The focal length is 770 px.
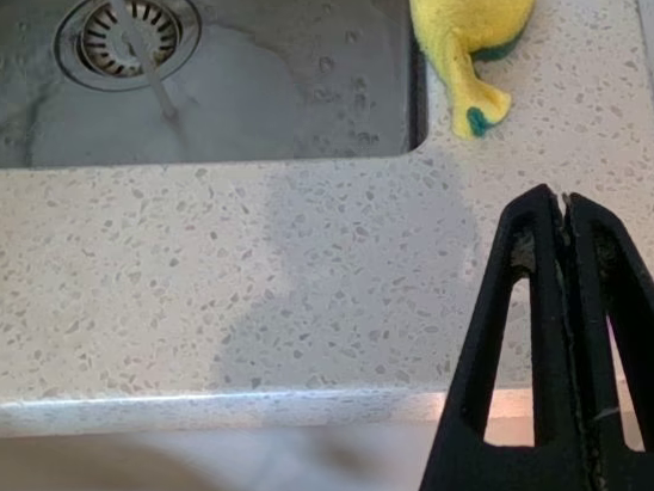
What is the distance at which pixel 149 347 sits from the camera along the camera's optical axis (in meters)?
0.303

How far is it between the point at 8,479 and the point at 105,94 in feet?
1.090

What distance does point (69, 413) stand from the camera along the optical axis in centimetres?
30.7

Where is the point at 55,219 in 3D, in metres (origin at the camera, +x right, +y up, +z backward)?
(-0.106, 0.010, -0.333)

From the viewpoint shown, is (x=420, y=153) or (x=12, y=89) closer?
(x=420, y=153)

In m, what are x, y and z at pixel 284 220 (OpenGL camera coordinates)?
(-0.015, 0.010, -0.317)

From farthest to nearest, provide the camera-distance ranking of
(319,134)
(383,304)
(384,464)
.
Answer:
(319,134) > (384,464) > (383,304)

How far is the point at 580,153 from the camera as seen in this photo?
1.020 ft

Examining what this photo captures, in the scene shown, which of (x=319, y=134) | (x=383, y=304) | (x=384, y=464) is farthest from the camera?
(x=319, y=134)

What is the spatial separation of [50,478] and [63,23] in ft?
1.378

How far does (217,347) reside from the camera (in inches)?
11.72

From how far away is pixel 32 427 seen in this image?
1.050 feet

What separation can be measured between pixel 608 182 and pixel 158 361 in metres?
0.191

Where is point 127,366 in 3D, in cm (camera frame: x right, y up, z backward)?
(-7.1, -4.5, -30.1)

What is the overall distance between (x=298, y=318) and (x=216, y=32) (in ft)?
1.399

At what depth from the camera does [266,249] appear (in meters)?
0.312

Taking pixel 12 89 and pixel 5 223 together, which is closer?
pixel 5 223

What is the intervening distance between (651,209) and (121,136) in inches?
17.39

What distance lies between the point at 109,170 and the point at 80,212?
0.021m

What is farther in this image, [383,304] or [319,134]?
[319,134]

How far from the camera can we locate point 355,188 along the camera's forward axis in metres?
0.319

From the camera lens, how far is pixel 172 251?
318 millimetres

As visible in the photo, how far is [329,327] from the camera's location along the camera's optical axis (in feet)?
0.962
